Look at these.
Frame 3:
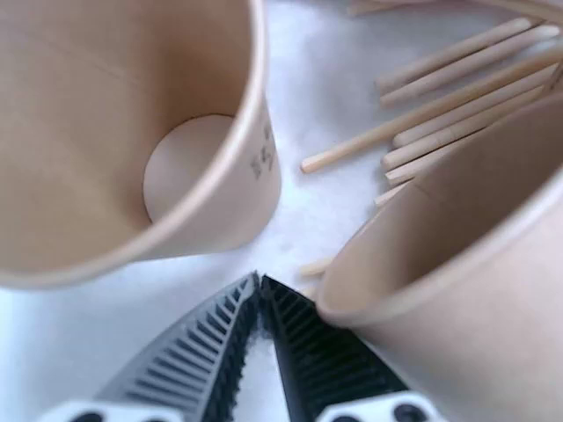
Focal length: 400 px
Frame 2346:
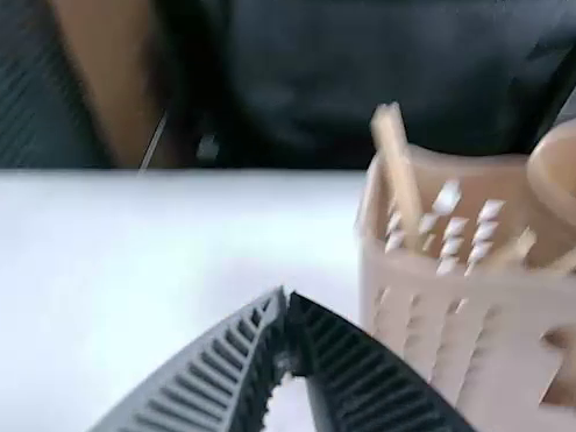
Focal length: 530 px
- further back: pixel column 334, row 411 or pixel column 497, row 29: Pixel column 497, row 29
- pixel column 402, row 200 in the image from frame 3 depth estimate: 5.1 inches
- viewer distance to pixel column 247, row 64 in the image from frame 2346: 21.7 inches
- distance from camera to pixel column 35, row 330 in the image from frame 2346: 14.2 inches
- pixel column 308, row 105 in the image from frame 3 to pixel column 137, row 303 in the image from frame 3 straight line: 3.5 inches
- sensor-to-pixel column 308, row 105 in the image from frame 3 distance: 5.4 inches
